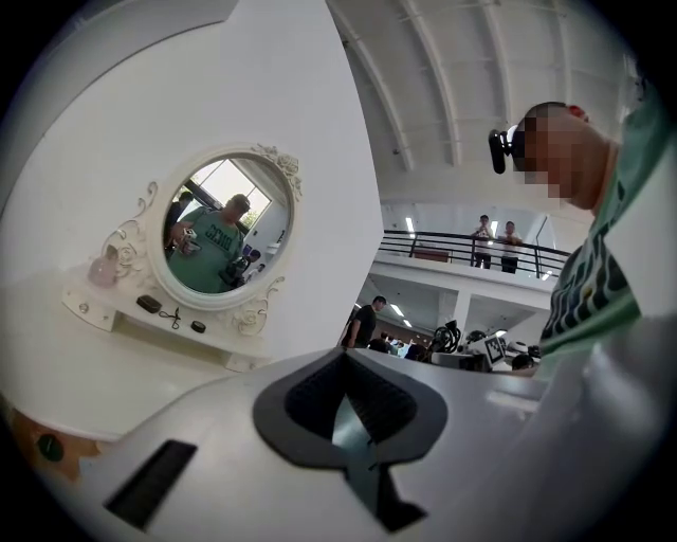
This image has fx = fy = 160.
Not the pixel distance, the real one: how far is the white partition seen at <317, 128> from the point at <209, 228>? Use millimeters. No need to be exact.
731mm
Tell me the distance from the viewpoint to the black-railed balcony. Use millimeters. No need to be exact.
2824mm
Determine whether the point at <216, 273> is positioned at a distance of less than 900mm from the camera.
yes
